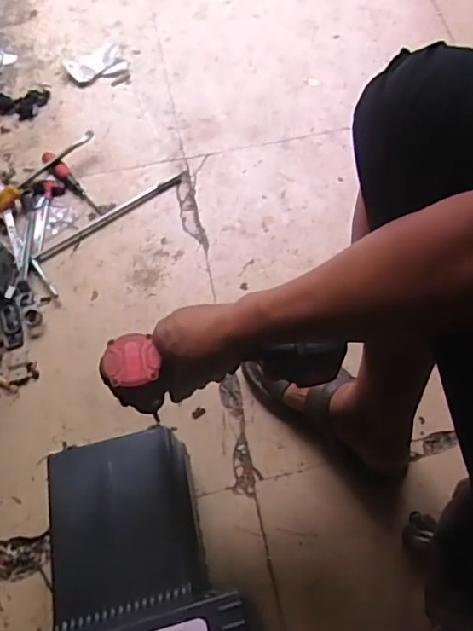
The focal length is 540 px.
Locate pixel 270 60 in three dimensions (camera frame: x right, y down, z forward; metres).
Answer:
(0.076, -0.523, 1.126)

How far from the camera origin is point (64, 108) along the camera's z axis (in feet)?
3.59

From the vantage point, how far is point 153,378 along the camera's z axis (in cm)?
54.8

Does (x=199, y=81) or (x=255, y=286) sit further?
(x=199, y=81)

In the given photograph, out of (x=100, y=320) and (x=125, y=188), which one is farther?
(x=125, y=188)

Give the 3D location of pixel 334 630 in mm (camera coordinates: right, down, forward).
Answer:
(133, 422, 704)

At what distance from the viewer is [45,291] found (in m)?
0.93

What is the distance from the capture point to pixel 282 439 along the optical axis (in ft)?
2.62

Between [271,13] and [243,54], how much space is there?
0.14 meters

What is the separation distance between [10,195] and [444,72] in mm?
788

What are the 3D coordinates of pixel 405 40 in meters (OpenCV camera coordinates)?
(0.371, -0.598, 1.153)

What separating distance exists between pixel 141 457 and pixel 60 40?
914 millimetres

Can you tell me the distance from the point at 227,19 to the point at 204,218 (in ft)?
1.70

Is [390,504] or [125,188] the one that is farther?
[125,188]

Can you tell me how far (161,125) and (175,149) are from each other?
0.218 feet

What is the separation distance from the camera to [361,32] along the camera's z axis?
3.737ft

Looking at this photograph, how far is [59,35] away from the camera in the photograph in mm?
1187

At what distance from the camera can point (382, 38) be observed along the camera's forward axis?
1134mm

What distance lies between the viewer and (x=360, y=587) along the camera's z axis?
2.362ft

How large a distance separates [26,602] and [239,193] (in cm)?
70.3

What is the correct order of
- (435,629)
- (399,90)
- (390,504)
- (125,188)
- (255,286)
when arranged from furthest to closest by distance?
1. (125,188)
2. (255,286)
3. (390,504)
4. (435,629)
5. (399,90)

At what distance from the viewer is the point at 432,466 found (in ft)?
2.50

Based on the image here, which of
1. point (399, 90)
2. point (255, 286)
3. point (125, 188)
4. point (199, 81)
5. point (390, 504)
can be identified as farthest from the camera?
point (199, 81)
